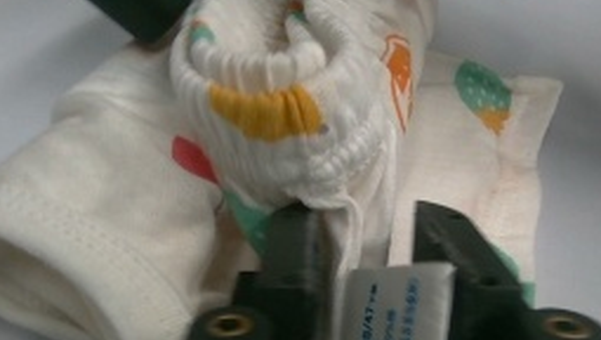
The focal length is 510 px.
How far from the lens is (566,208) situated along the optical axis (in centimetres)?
17.1

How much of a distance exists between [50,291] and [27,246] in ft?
0.076

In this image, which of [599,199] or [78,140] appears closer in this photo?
[78,140]

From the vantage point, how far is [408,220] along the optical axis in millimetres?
139

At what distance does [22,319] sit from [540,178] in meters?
0.163

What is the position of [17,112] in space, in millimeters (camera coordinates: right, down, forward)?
(-72, -15, 134)

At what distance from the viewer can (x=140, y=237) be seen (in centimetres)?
8.6

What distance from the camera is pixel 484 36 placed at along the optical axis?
0.773ft

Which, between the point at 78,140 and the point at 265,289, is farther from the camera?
the point at 78,140

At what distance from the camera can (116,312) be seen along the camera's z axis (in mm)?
73

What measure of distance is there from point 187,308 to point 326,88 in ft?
0.133

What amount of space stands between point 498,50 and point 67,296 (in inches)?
8.01

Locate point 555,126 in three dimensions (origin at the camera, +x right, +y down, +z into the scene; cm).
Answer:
(10.2, -1.7, 20.3)

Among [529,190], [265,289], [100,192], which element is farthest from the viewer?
[529,190]

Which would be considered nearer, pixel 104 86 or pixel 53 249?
pixel 53 249

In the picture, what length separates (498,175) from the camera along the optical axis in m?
0.171

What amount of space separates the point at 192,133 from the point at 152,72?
21 mm

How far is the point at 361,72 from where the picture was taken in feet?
0.292

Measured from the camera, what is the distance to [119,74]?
0.111 m

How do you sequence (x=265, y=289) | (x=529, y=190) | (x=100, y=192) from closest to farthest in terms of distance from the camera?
(x=265, y=289)
(x=100, y=192)
(x=529, y=190)

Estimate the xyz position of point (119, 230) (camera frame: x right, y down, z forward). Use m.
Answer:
(-0.030, 0.010, 0.086)

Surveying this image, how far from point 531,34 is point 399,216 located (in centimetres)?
16.0

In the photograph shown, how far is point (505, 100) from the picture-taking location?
18.9 cm
